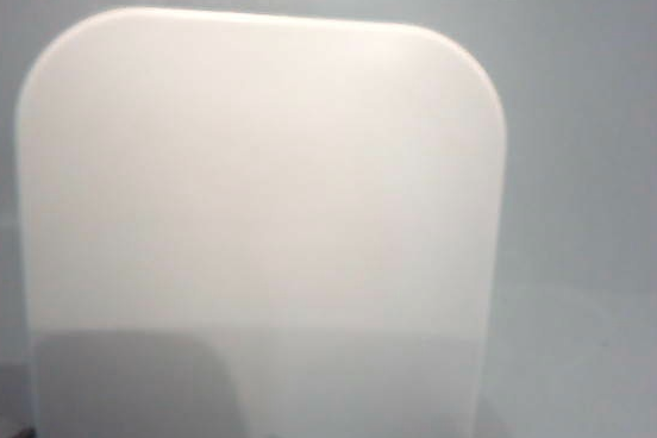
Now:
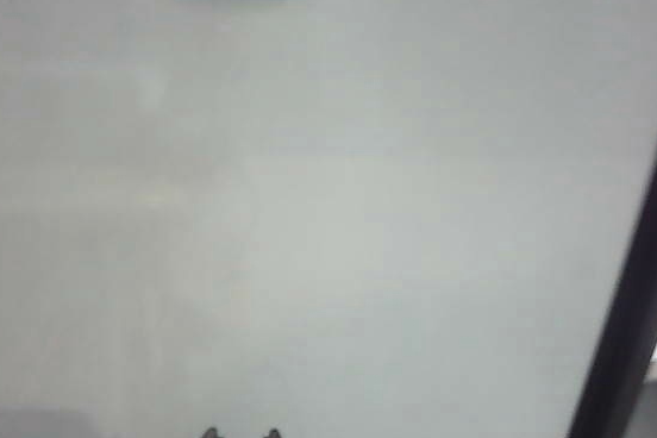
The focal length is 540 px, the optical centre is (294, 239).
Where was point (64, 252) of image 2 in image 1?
out of view
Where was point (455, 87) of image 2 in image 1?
out of view
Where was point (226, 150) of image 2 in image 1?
out of view
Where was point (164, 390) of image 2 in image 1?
out of view
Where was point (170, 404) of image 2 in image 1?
out of view
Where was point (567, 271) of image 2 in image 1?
out of view
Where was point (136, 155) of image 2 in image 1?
out of view
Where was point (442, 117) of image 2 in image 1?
out of view
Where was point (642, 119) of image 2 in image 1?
out of view
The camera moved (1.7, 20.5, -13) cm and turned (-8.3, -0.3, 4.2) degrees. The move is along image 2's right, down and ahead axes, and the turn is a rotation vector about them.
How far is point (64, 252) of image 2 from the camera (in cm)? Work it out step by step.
In image 1: out of view, so can't triangulate
Depth by eye ≈ 31.9 cm
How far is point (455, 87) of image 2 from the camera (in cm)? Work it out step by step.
In image 1: out of view, so can't triangulate
Depth by eye ≈ 32.1 cm
